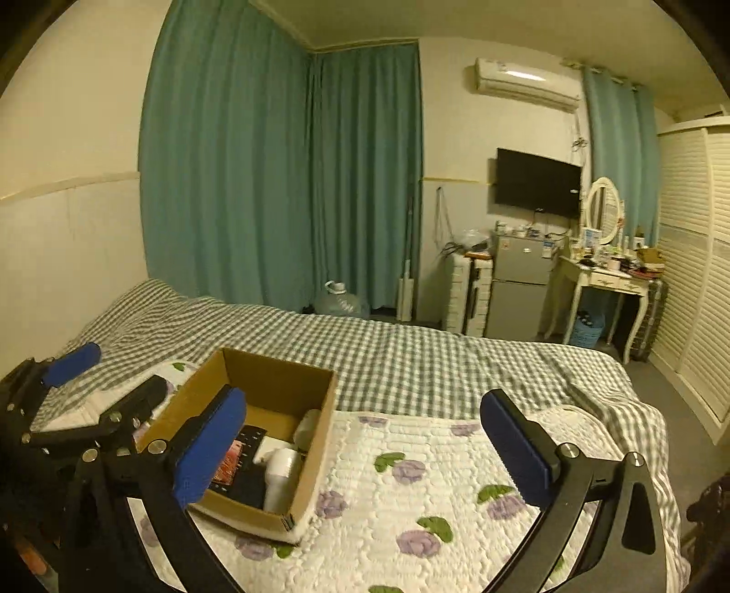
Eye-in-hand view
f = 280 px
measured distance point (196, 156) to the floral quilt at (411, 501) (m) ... 1.51
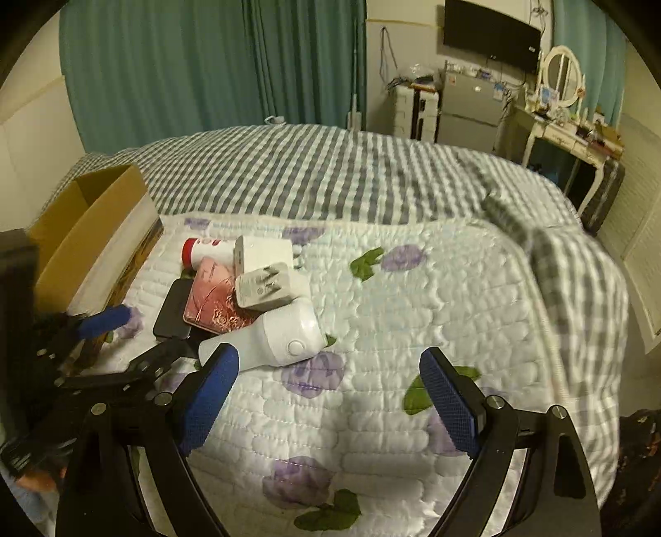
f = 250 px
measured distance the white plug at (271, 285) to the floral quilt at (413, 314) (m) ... 0.11
